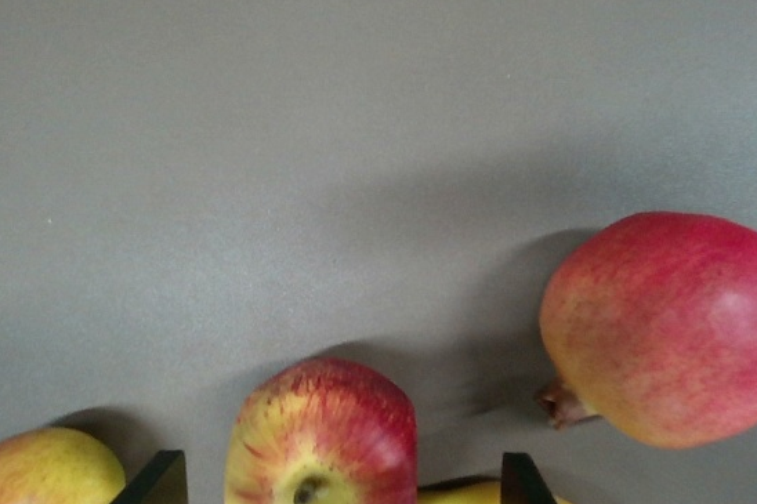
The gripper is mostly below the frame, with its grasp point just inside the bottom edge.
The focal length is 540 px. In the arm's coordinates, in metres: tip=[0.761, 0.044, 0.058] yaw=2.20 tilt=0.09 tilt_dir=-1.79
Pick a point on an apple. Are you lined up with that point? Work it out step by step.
Apple: pixel (319, 495)
Where the gripper would land: (343, 481)
Offset right in the picture ~ -0.007 m
Offset up in the picture ~ -0.003 m
Picture right, in the arm's axes = (cos(yaw), sin(yaw)) = (cos(2.20), sin(2.20)) = (-0.589, 0.808)
Picture up, in the arm's axes = (-sin(yaw), cos(yaw)) = (-0.808, -0.589)
Move = offset right * picture right + offset up * picture up = -0.007 * (-0.589, 0.808) + (-0.003) * (-0.808, -0.589) = (0.007, -0.004) m
New position = tip + move = (0.761, 0.044) + (0.007, -0.004) = (0.768, 0.040) m
Length of the move = sqrt(0.007**2 + (-0.004)**2) = 0.008 m
Lined up (within 0.02 m)? 0.008 < 0.02, so yes
